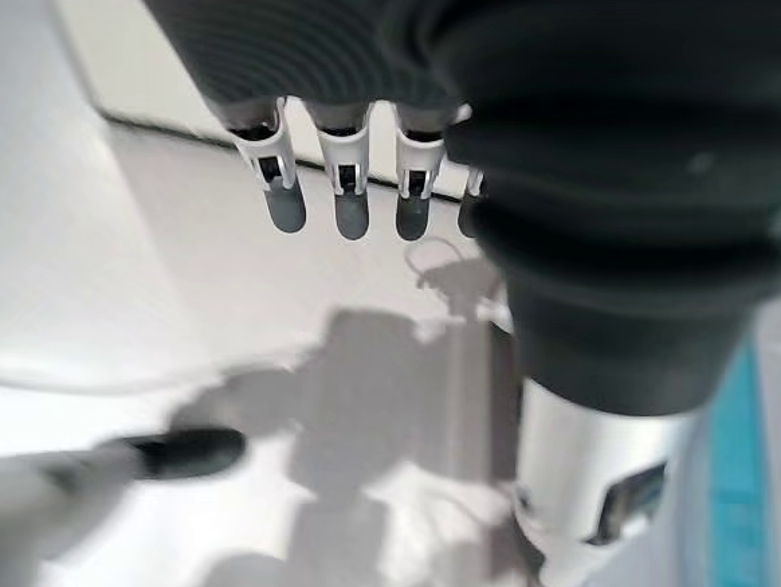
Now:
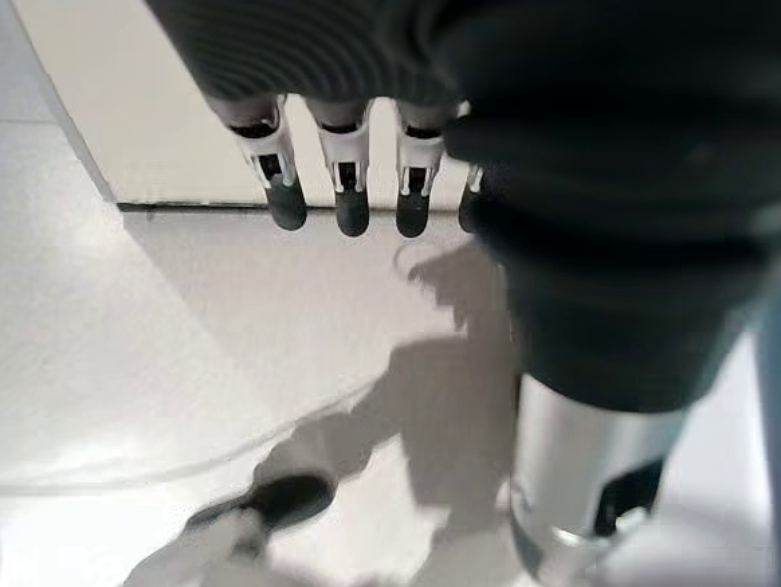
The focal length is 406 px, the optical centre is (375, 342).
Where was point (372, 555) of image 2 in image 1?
[269, 523]
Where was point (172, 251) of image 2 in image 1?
[147, 173]
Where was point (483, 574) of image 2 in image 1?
[377, 569]
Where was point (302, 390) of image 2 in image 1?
[243, 344]
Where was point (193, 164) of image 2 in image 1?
[185, 88]
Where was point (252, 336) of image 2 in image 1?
[207, 278]
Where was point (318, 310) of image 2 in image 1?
[281, 270]
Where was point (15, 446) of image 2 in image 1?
out of view
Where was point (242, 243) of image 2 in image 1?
[221, 183]
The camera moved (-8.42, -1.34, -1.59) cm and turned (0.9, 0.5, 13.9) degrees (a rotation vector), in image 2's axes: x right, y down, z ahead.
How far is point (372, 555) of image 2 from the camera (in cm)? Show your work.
In image 1: (269, 523)
Lens distortion: small
Corrected for the turn = (269, 523) rotated by (-0.9, -0.5, -13.9) degrees = (312, 552)
Shift in x = 312 - 372 = -60 px
Pixels from centre = 312 - 375 = -63 px
Depth = (focal length * move right - pixels from centre * move ahead) / shift = (406 * (-8.42) - (-63) * (-1.59)) / (-60) = (-3418.52 - 100.17) / (-60) = -3518.69 / (-60) = 58.6 cm
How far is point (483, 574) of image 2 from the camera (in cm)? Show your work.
In image 1: (377, 569)
Lens distortion: small
Corrected for the turn = (377, 569) rotated by (-0.9, -0.5, -13.9) degrees = (429, 570)
Shift in x = 429 - 483 = -54 px
Pixels from centre = 429 - 375 = 54 px
Depth = (focal length * move right - pixels from centre * move ahead) / shift = (406 * (-8.42) - 54 * (-1.59)) / (-54) = (-3418.52 - (-85.86)) / (-54) = -3332.66 / (-54) = 61.7 cm
